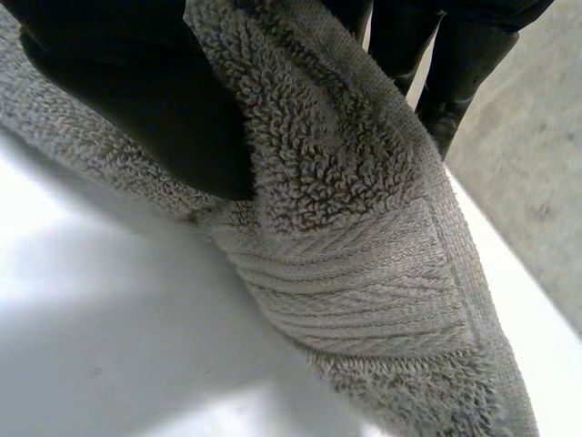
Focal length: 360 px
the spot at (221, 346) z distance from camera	5.5 in
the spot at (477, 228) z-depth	21.0 in
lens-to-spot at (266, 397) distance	5.5 in
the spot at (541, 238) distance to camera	22.2 in
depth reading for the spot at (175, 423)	4.5 in
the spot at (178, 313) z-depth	5.4 in
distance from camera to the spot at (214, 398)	5.0 in
